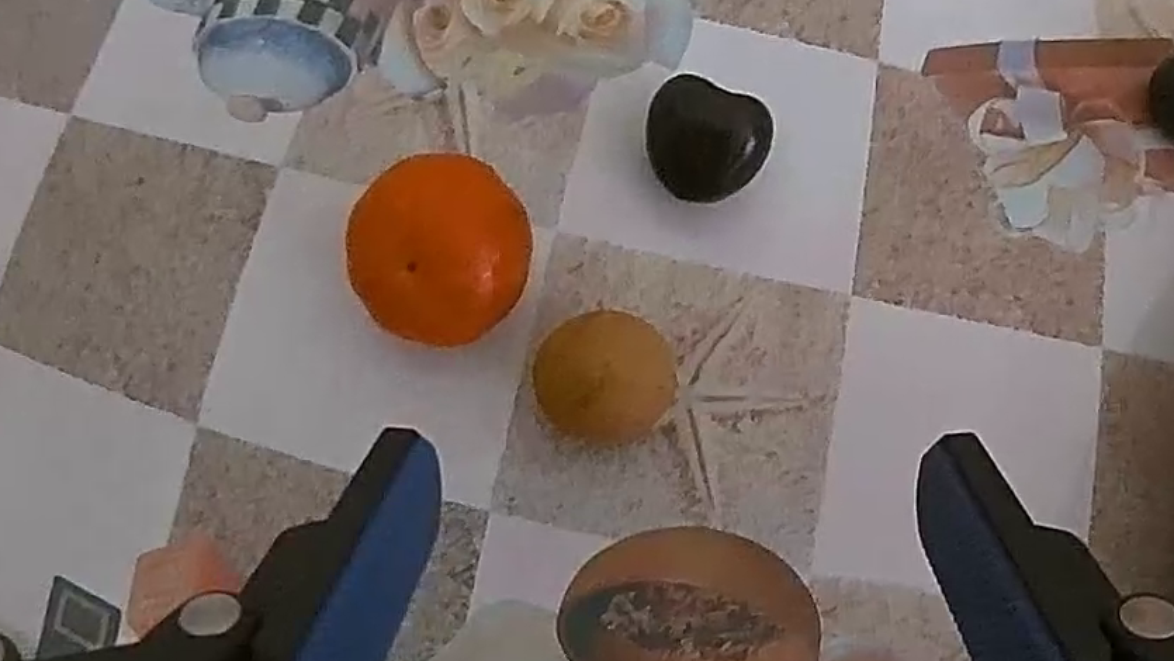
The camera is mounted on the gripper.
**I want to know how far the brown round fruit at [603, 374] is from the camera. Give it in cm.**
15.7 cm

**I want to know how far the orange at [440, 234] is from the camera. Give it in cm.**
15.4 cm

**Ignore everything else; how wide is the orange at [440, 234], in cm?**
3.6 cm

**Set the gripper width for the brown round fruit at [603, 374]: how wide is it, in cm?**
2.7 cm

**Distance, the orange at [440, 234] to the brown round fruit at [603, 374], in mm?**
39 mm

